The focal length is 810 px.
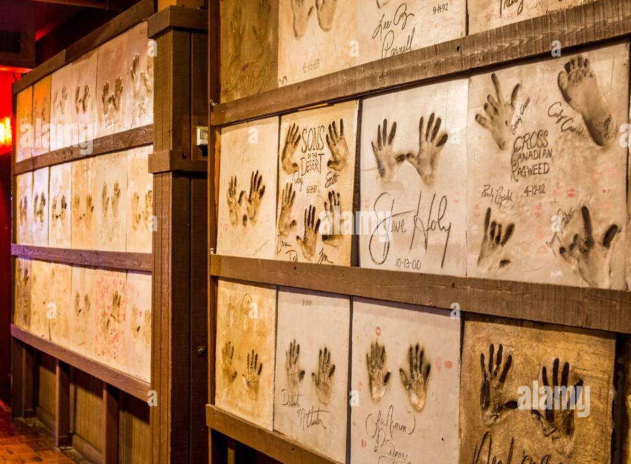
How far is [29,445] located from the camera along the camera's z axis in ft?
19.8

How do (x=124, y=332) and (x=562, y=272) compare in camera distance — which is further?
(x=124, y=332)

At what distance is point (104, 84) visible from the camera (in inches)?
197

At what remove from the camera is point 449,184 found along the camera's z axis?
89.7 inches

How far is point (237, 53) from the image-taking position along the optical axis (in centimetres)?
354

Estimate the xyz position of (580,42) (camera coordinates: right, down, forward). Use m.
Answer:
(0.61, -0.43, 1.84)

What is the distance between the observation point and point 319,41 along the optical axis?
2.94 metres

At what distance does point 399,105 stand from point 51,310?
4.20 metres

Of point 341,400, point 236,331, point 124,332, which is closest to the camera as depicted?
point 341,400

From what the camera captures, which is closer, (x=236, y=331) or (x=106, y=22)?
(x=236, y=331)

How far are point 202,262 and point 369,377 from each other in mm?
1438

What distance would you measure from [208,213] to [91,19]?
298 cm

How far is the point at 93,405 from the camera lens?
566cm

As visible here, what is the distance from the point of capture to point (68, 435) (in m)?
6.06

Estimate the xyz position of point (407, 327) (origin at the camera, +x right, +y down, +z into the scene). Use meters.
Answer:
(0.28, 0.29, 2.45)

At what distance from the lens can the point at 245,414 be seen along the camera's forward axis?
3.40 metres

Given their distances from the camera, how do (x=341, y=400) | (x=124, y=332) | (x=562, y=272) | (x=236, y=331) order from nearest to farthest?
(x=562, y=272) < (x=341, y=400) < (x=236, y=331) < (x=124, y=332)

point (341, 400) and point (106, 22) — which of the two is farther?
point (106, 22)

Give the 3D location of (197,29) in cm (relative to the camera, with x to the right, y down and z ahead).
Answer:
(-55, -94, 381)

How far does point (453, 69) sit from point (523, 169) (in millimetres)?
400

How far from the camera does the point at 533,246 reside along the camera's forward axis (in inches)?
77.9

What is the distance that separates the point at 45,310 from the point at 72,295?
2.29 feet

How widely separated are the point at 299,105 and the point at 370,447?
1253mm
